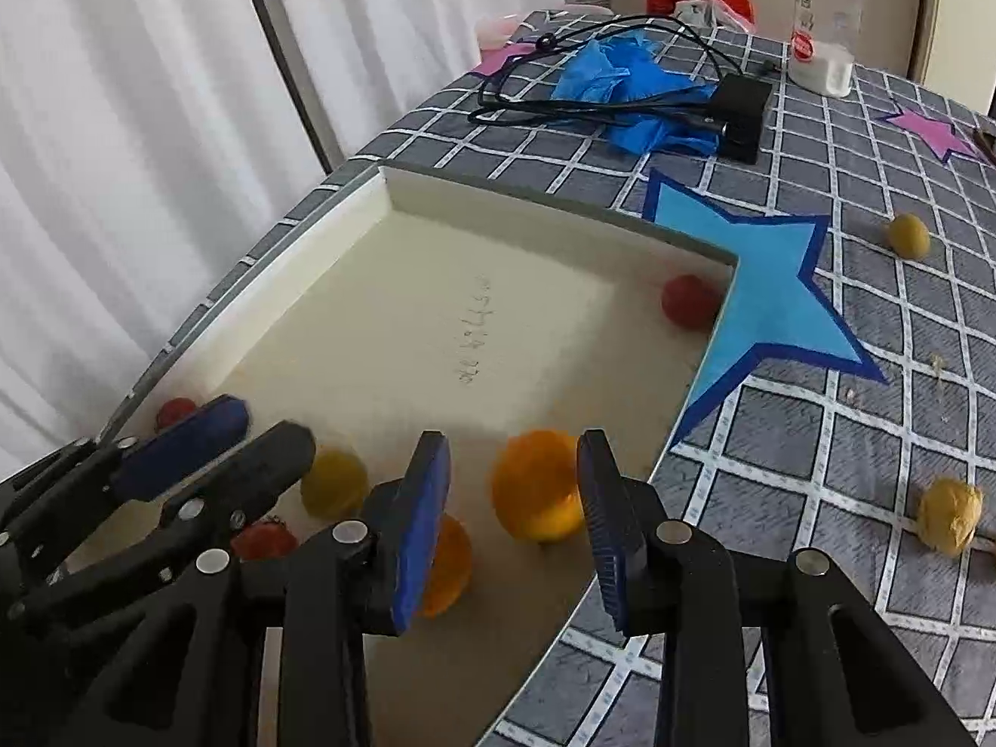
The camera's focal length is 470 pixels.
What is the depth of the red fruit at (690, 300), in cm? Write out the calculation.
True size ≈ 2.4 cm
Endpoints: (682, 330), (698, 275)
Apparent size = √((698 − 682)² + (330 − 275)²) = 57 px
Depth = focal length × true size / apparent size = 470 × 2.4 / 57 = 19.8 cm
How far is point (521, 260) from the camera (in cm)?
23.1
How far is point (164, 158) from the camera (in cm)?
43.2
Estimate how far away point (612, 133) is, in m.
0.283
